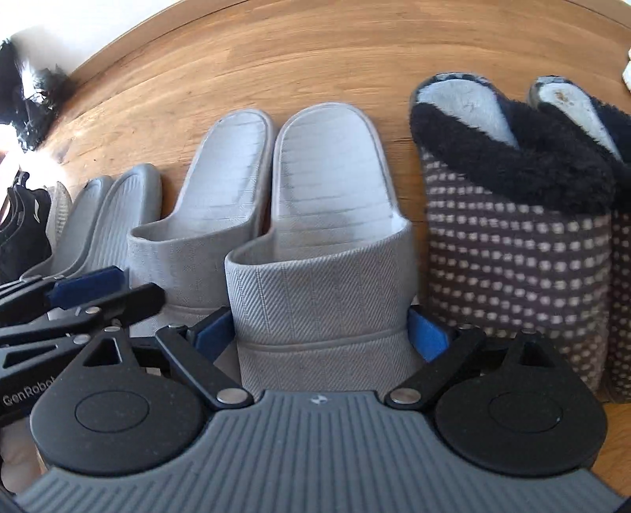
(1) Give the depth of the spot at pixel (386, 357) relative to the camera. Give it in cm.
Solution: 11 cm
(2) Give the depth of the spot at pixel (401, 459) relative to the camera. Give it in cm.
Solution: 4 cm
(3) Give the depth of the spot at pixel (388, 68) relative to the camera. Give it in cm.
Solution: 18 cm
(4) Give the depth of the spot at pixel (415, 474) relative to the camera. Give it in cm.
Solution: 4 cm
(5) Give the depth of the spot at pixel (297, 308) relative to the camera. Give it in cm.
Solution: 10 cm
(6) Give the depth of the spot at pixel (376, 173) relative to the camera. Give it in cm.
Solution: 16 cm
